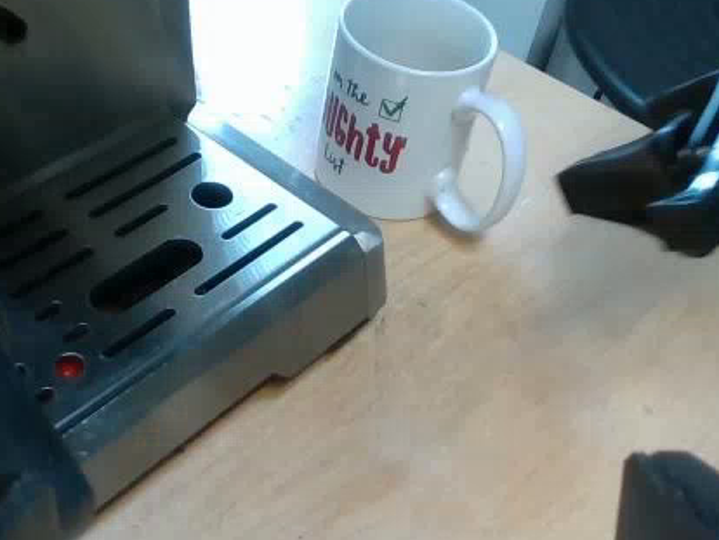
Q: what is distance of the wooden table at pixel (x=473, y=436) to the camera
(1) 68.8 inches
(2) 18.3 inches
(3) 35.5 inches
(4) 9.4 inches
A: (2) 18.3 inches
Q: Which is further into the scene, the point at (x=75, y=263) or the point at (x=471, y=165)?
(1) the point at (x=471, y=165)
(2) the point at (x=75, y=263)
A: (1) the point at (x=471, y=165)
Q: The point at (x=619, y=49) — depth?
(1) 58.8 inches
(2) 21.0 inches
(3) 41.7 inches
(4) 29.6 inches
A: (3) 41.7 inches
